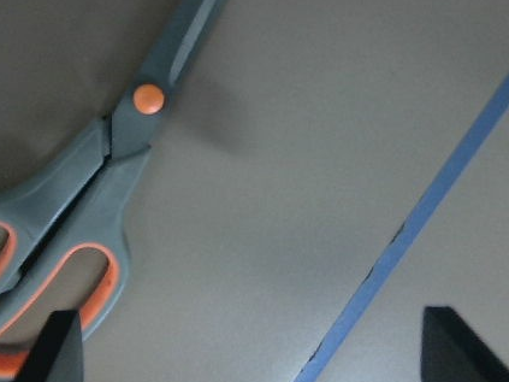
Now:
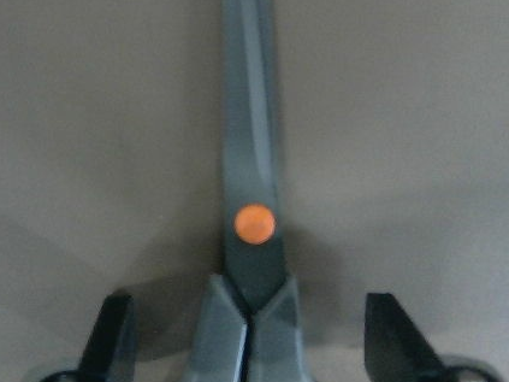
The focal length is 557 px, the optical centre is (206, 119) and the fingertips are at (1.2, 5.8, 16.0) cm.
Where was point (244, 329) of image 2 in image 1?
[99, 166]
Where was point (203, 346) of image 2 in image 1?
[66, 161]
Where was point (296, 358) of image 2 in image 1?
[121, 203]
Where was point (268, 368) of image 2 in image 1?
[100, 198]
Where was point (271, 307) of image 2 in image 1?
[125, 163]
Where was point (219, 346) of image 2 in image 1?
[75, 166]
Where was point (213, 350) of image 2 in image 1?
[70, 167]
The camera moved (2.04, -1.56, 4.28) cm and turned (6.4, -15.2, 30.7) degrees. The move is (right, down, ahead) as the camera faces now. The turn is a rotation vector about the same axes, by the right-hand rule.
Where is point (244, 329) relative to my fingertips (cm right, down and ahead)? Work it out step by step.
Same point in image 1: (99, 166)
Lens distortion: small
With the camera's turn undone = (99, 166) rotated by (-6.4, 15.2, -30.7) degrees = (297, 236)
Disparity in y = 236 − 329 = -93 px
Pixels from centre = 236 − 119 = 117 px
Depth = (focal length × move down − pixels from centre × move ahead) / disparity = (557 × (-1.56) − 117 × 4.28) / (-93) = (-868.92 − 500.76) / (-93) = -1369.68 / (-93) = 14.7 cm
Right of the camera = (x − centre x) × depth / focal length = (244 − 206) × 14.7 / 557 = 1.0 cm
Down from the camera = (y − centre y) × depth / focal length = (329 − 119) × 14.7 / 557 = 5.5 cm
Offset = (right, down, depth) − fingertips = (1.0, 5.5, 14.7) − (1.2, 5.8, 16.0) = (-0.2, -0.3, -1.3) cm
Would closing now pinch that exact spot? yes
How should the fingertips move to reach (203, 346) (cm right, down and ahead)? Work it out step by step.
Same point in image 1: (66, 161)
Lens distortion: small
With the camera's turn undone = (66, 161) rotated by (-6.4, 15.2, -30.7) degrees = (266, 247)
Disparity in y = 247 − 346 = -99 px
Pixels from centre = 247 − 119 = 128 px
Depth = (focal length × move down − pixels from centre × move ahead) / disparity = (557 × (-1.56) − 128 × 4.28) / (-99) = (-868.92 − 547.84) / (-99) = -1416.76 / (-99) = 14.3 cm
Right of the camera = (x − centre x) × depth / focal length = (203 − 206) × 14.3 / 557 = -0.1 cm
Down from the camera = (y − centre y) × depth / focal length = (346 − 119) × 14.3 / 557 = 5.8 cm
Offset = (right, down, depth) − fingertips = (-0.1, 5.8, 14.3) − (1.2, 5.8, 16.0) = (-1.3, 0.0, -1.7) cm
Would closing now pinch that exact spot? yes
